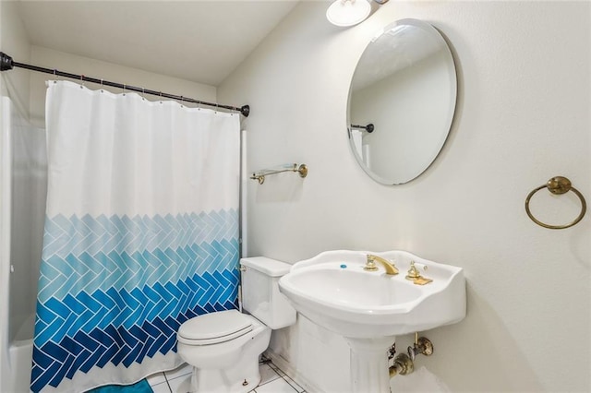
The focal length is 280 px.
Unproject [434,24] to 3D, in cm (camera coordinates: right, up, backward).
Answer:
(52, 65, -106)

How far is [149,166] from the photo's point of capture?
6.29 feet

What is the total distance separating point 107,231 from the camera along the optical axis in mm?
1781

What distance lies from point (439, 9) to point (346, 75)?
0.47 metres

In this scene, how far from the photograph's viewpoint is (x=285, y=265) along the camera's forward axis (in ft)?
5.92

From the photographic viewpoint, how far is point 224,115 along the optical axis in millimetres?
2217

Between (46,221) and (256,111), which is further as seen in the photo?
(256,111)

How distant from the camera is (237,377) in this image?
1.70 metres

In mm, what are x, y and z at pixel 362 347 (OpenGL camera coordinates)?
(233, -526, -984)

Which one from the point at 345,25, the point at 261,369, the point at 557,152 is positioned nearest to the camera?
the point at 557,152

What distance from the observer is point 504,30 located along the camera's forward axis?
0.87 m

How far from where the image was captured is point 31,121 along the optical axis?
2.05 meters

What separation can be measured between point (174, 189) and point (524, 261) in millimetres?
1942

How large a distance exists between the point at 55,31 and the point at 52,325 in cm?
194

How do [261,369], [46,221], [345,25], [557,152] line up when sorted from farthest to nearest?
[261,369], [46,221], [345,25], [557,152]

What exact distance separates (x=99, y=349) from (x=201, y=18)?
2.20 m

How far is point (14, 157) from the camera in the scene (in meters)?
1.58

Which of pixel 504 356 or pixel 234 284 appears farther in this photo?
pixel 234 284

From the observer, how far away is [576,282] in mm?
730

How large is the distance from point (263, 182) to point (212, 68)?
4.03 ft

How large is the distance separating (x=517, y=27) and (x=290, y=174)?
127 cm

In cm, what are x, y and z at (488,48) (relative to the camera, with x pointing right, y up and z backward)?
(62, 47, -90)
